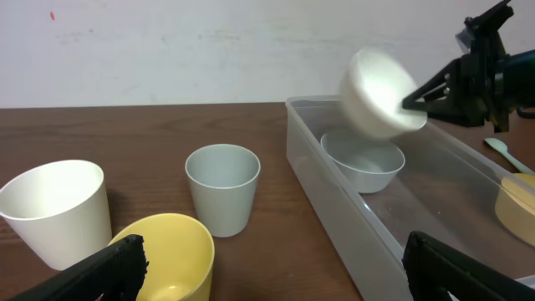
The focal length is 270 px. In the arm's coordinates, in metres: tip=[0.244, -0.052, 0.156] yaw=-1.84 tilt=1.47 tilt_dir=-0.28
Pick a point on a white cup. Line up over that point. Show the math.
White cup: pixel (54, 191)
Where the gripper would land: below the image
Gap right in the image ≈ -0.200 m
Gap up in the image ≈ 0.142 m
Image right, in the arm's axes = (cos(yaw), sin(yaw)) = (cos(-1.84), sin(-1.84)) = (-0.266, -0.964)
Image up, in the arm's axes = (-sin(yaw), cos(yaw)) = (0.964, -0.266)
Move = gap right × image right + gap up × image up = -0.200 × (-0.266, -0.964) + 0.142 × (0.964, -0.266) = (0.190, 0.155) m
New position = tip + move = (0.244, -0.052) + (0.190, 0.155) = (0.434, 0.103) m
Distance to move = √(0.190² + 0.155²) = 0.245 m
Lined up before the move (within 0.02 m)? 0.245 ≥ 0.02, so no
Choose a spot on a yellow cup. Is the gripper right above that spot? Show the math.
Yellow cup: pixel (179, 249)
Where the gripper would land: below the image
Gap right in the image ≈ -0.063 m
Gap up in the image ≈ 0.090 m
Image right, in the arm's axes = (cos(yaw), sin(yaw)) = (cos(-1.84), sin(-1.84)) = (-0.266, -0.964)
Image up, in the arm's axes = (-sin(yaw), cos(yaw)) = (0.964, -0.266)
Move = gap right × image right + gap up × image up = -0.063 × (-0.266, -0.964) + 0.090 × (0.964, -0.266) = (0.104, 0.037) m
New position = tip + move = (0.244, -0.052) + (0.104, 0.037) = (0.348, -0.015) m
Distance to move = √(0.104² + 0.037²) = 0.110 m
Lined up (within 0.02 m)? 0.110 ≥ 0.02, so no
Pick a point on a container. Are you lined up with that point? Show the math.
Container: pixel (437, 199)
Where the gripper would land: below the image
Gap right in the image ≈ 0.242 m
Gap up in the image ≈ 0.208 m
Image right, in the arm's axes = (cos(yaw), sin(yaw)) = (cos(-1.84), sin(-1.84)) = (-0.266, -0.964)
Image up, in the arm's axes = (-sin(yaw), cos(yaw)) = (0.964, -0.266)
Move = gap right × image right + gap up × image up = 0.242 × (-0.266, -0.964) + 0.208 × (0.964, -0.266) = (0.136, -0.289) m
New position = tip + move = (0.244, -0.052) + (0.136, -0.289) = (0.380, -0.341) m
Distance to move = √(0.136² + (-0.289)²) = 0.319 m
Lined up (within 0.02 m)? 0.319 ≥ 0.02, so no
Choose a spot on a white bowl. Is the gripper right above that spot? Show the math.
White bowl: pixel (369, 159)
Where the gripper would land: below the image
Gap right in the image ≈ 0.175 m
Gap up in the image ≈ 0.294 m
Image right, in the arm's axes = (cos(yaw), sin(yaw)) = (cos(-1.84), sin(-1.84)) = (-0.266, -0.964)
Image up, in the arm's axes = (-sin(yaw), cos(yaw)) = (0.964, -0.266)
Move = gap right × image right + gap up × image up = 0.175 × (-0.266, -0.964) + 0.294 × (0.964, -0.266) = (0.237, -0.247) m
New position = tip + move = (0.244, -0.052) + (0.237, -0.247) = (0.481, -0.299) m
Distance to move = √(0.237² + (-0.247)²) = 0.342 m
Lined up (within 0.02 m)? 0.342 ≥ 0.02, so no
